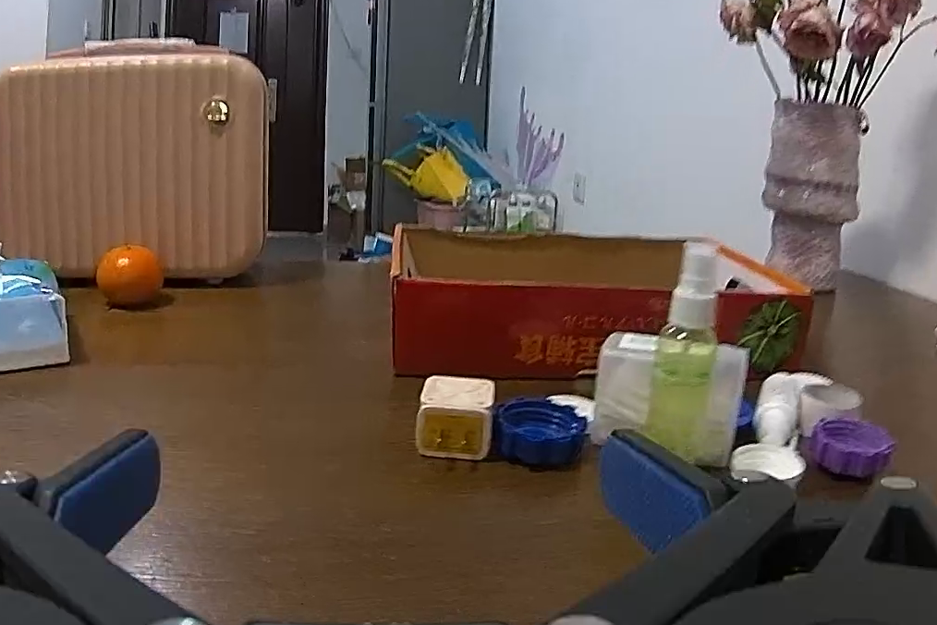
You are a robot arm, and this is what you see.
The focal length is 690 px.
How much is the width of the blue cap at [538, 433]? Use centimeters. Probably around 5.2 centimeters.
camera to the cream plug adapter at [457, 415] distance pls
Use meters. Close to 0.360 meters.
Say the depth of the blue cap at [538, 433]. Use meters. The camera is 0.360 meters from the blue cap at [538, 433].
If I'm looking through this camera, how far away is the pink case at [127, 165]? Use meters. Depth: 0.660 meters.
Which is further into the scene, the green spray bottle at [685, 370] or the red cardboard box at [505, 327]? the red cardboard box
